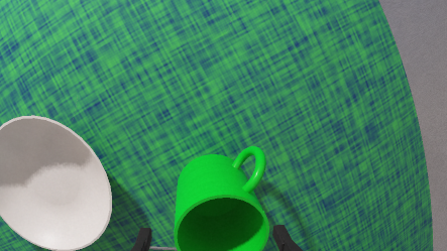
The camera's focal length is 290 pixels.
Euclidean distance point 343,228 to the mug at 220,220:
203 millimeters
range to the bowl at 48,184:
328 millimeters
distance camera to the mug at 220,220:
353 millimeters
